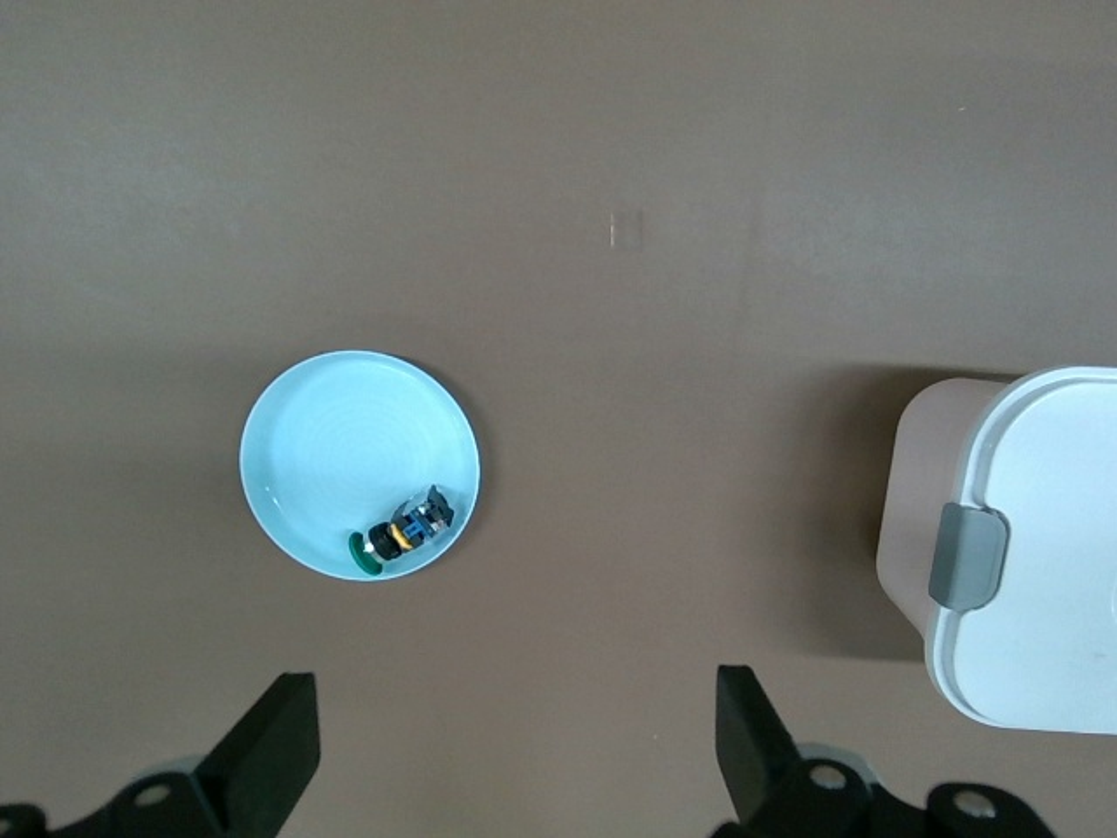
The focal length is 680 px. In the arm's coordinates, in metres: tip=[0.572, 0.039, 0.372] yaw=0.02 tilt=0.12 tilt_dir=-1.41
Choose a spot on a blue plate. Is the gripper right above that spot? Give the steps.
Blue plate: pixel (355, 432)
Spot straight below the gripper: (542, 405)
Gap right in the picture ≈ -0.148 m
Gap up in the picture ≈ -0.018 m
Picture right, in the arm's axes = (cos(yaw), sin(yaw)) = (cos(0.02), sin(0.02)) = (1.000, 0.020)
Picture up, in the arm's axes = (-sin(yaw), cos(yaw)) = (-0.020, 1.000)
Move = gap right · picture right + gap up · picture up = -0.148 · (1.000, 0.020) + (-0.018) · (-0.020, 1.000) = (-0.148, -0.021) m
Goal = tip + move = (0.572, 0.039) + (-0.148, -0.021) = (0.424, 0.018) m
Distance to move = √((-0.148)² + (-0.021)²) = 0.149 m
Lined up (within 0.02 m)? 0.149 ≥ 0.02, so no
